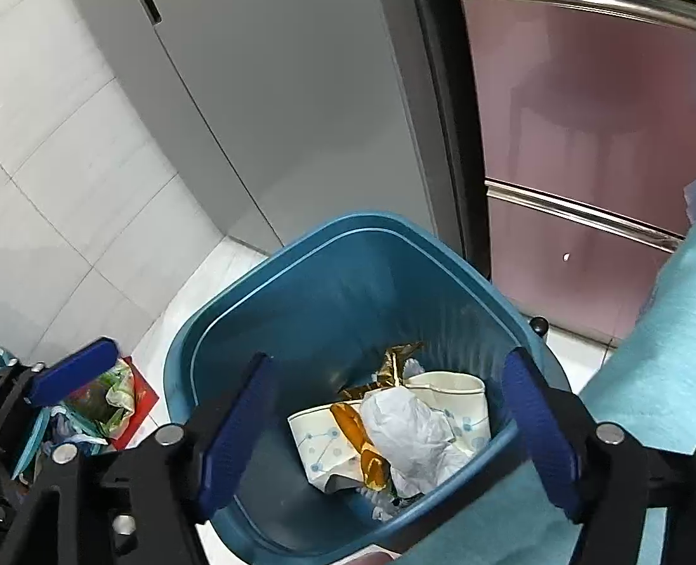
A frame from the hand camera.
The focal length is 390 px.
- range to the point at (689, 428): 3.2 inches.
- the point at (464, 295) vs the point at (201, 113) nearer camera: The point at (464, 295).
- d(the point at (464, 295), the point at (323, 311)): 4.5 inches.
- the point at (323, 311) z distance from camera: 11.9 inches.
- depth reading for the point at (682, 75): 10.2 inches.
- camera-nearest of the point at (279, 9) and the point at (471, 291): The point at (471, 291).
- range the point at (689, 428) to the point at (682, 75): 16.4 inches.
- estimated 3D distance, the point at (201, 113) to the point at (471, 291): 30.9 inches.
